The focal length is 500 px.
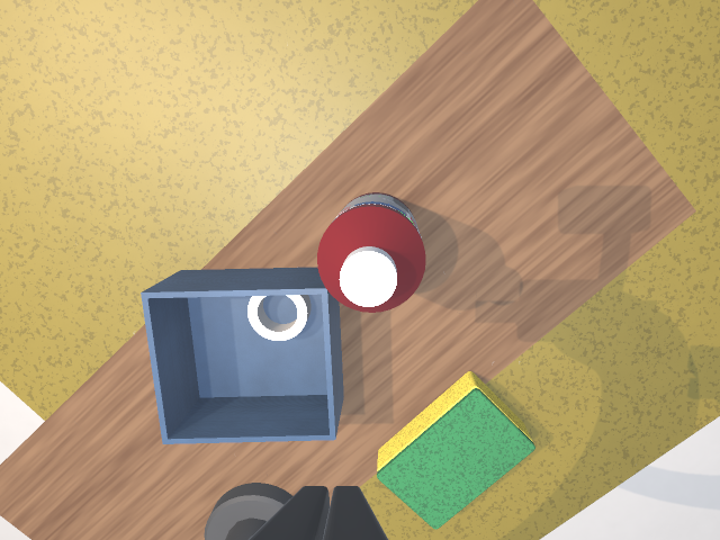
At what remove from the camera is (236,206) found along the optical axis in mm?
408

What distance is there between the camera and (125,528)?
1.590 ft

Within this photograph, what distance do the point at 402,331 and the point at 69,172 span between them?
0.292 meters

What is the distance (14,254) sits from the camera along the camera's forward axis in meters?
0.429

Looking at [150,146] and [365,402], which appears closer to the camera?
[150,146]

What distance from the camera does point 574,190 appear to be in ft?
1.272

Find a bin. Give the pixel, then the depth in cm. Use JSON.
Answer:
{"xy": [240, 366], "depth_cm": 43.6}

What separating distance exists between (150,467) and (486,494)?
0.307 metres

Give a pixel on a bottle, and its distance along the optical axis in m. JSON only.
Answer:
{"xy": [370, 262], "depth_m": 0.259}

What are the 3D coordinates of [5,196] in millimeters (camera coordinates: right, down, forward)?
(-279, -58, 418)

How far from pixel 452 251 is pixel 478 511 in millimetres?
248

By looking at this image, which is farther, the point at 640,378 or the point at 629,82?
the point at 640,378

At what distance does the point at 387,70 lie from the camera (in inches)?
14.83

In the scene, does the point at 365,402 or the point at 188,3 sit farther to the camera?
the point at 365,402

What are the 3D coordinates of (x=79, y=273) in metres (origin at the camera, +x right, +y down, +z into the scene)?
(-0.229, 0.003, 0.429)

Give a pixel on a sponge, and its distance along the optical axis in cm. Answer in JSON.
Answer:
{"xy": [453, 451], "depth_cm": 40.4}

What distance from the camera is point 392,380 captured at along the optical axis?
0.435 metres

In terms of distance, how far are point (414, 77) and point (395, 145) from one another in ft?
0.171

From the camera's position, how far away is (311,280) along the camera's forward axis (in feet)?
1.219

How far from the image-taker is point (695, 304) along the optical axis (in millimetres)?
402
